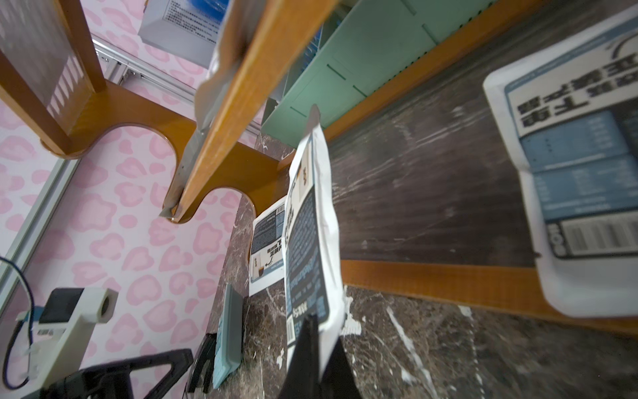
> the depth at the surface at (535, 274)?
About 102 millimeters
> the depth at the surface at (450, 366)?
About 137 millimeters
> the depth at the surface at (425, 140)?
About 197 millimeters
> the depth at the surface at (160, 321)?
About 584 millimeters
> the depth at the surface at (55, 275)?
About 493 millimeters
